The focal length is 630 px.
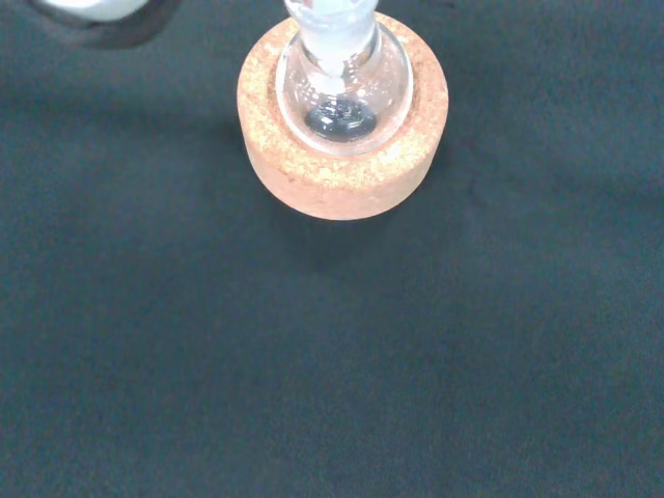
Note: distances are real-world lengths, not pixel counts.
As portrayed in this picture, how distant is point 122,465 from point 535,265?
0.166 meters

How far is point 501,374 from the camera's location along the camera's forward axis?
0.231 meters

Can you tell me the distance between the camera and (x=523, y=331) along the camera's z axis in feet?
0.775

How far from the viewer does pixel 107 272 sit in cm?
23.8

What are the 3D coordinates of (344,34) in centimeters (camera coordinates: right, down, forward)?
(0.3, -6.6, 19.3)

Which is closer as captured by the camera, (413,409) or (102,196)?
(413,409)

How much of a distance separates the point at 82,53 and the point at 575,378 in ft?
0.770

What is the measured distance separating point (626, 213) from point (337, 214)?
11.5cm

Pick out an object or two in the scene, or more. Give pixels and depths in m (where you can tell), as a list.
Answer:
- flask [342, 87]: 0.216 m
- cork ring [342, 183]

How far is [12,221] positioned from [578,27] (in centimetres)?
24.8

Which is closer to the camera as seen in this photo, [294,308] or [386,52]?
[386,52]

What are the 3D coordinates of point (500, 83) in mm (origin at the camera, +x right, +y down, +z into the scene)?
(70, -71, 270)

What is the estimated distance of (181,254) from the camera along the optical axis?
241 mm

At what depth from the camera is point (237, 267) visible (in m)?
0.240

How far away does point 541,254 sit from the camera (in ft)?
0.808

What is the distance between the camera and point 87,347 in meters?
0.229

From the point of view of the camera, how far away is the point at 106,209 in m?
0.246

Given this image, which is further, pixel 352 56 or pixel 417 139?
pixel 417 139
